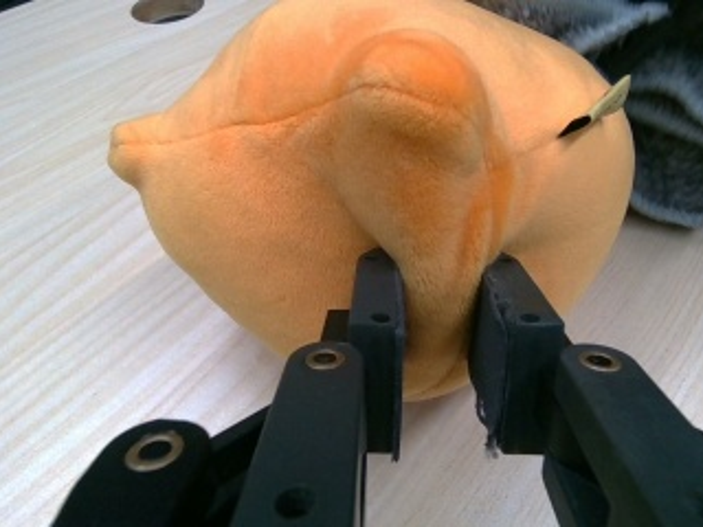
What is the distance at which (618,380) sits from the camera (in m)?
0.064

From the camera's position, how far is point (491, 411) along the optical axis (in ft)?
0.267

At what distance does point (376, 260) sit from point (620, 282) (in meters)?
0.136

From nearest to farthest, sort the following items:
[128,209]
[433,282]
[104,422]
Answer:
1. [433,282]
2. [104,422]
3. [128,209]

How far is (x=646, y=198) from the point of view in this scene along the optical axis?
189 millimetres

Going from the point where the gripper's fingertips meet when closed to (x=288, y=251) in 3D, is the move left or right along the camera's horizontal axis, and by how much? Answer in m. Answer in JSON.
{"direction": "left", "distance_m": 0.033}

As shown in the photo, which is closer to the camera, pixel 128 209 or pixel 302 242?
pixel 302 242

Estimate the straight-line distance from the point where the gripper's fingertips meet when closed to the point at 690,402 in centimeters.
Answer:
11.2

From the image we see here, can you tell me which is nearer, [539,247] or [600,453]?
[600,453]

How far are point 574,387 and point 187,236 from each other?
0.090 m

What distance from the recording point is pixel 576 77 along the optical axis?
0.321 ft

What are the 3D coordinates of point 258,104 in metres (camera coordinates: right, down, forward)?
(-0.018, -0.032, 0.096)

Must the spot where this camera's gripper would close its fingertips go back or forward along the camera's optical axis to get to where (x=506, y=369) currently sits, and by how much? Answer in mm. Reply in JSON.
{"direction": "back", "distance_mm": 37}

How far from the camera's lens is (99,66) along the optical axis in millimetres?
304

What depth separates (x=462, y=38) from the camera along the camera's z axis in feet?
0.293

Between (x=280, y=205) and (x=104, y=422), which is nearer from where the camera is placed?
(x=280, y=205)

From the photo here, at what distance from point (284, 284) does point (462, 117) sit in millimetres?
54

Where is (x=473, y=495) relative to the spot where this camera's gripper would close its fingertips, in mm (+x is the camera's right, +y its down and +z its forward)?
(18, 63, 30)

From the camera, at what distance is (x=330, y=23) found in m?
0.092

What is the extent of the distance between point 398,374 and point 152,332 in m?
0.137

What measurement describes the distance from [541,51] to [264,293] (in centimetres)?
8.1

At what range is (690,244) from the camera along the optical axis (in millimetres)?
192

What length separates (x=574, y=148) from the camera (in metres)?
0.093

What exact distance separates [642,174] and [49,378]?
0.240 meters

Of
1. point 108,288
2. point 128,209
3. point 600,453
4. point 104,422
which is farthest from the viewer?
point 128,209

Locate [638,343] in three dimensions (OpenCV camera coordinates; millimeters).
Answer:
(106, 30, 167)

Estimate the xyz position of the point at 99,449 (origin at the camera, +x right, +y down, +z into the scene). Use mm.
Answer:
(-81, 60, 162)
